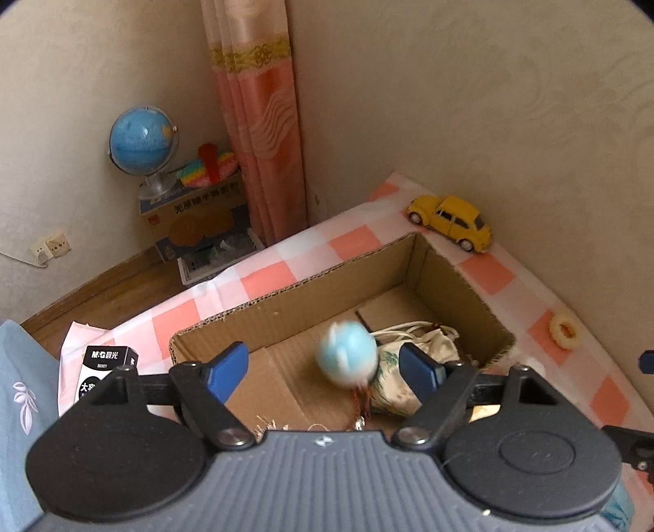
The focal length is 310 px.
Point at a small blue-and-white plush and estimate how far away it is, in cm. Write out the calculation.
Pixel: (346, 357)
Edges: (333, 382), (365, 328)
Size in pixels = sqrt((365 - 333)**2 + (382 - 328)**2) = 63 px
Real size ~ 4.6 cm
Depth = focal length * real size / size in pixels = 310 * 4.6 / 63 = 22.6 cm
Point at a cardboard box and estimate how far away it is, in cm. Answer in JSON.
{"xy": [184, 220], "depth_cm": 84.4}
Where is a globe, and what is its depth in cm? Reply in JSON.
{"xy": [144, 135], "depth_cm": 65.4}
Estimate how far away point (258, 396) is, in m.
0.24
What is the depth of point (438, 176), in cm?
40.5
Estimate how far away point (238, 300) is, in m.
0.31
